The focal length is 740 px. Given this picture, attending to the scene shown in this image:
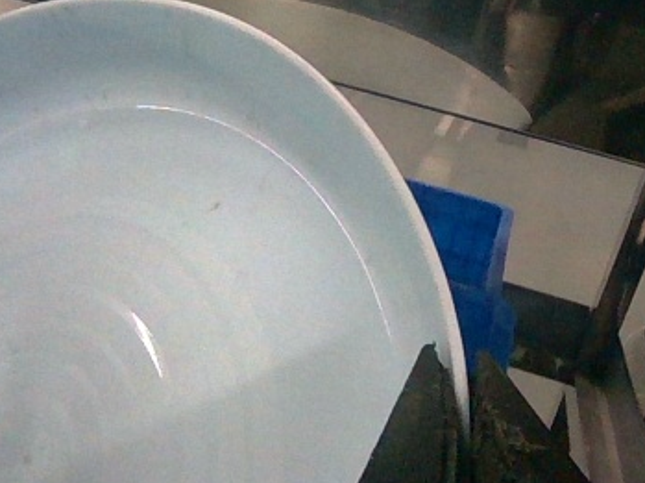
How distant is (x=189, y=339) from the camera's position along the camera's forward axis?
0.432 ft

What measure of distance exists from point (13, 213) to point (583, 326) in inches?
35.55

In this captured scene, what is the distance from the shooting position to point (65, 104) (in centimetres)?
15.6

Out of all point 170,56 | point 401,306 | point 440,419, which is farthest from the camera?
point 170,56

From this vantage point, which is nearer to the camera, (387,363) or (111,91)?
(387,363)

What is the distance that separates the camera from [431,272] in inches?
3.73

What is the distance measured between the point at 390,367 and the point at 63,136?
0.087 meters

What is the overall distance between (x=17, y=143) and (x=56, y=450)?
6.5 cm

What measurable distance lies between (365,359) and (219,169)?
46mm

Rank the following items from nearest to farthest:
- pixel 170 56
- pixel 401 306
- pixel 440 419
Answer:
pixel 440 419, pixel 401 306, pixel 170 56

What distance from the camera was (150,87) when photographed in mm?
147

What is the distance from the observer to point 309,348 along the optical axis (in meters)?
0.122

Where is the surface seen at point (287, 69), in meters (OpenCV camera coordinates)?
(-0.005, -0.027, 0.117)

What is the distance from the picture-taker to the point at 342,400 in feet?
0.383

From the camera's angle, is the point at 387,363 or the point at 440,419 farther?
the point at 387,363

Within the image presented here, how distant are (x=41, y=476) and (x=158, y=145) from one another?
2.47 inches

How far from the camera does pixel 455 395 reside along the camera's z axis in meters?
0.086

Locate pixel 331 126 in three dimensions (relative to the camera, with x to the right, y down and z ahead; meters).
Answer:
(0.002, -0.018, 0.114)

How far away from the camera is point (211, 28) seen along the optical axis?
128mm

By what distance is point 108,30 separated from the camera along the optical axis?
143mm

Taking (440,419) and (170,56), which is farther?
(170,56)

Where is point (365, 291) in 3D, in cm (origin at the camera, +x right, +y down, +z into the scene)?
(0.7, 0.8, 11.9)

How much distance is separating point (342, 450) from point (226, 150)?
58 millimetres
